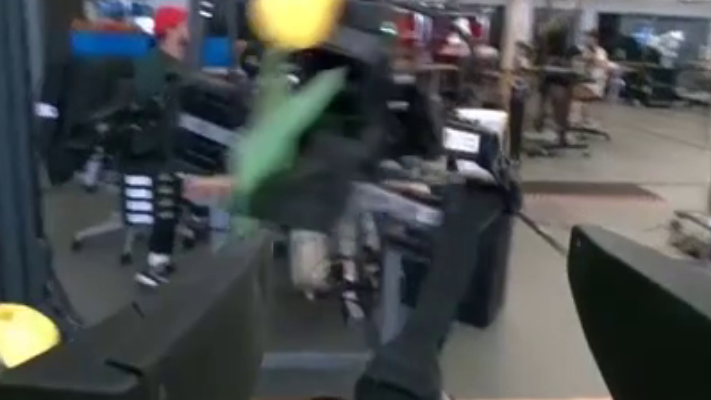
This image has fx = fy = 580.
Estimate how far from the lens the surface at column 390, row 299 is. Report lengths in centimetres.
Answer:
196.8 centimetres
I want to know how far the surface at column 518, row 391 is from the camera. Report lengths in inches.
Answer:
87.4 inches
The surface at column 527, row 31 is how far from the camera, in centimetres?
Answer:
516.6 centimetres
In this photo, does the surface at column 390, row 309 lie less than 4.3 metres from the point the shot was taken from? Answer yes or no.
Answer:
Yes
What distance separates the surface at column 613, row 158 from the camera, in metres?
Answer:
5.527 metres
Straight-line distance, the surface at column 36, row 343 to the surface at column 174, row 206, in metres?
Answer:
1.637 metres
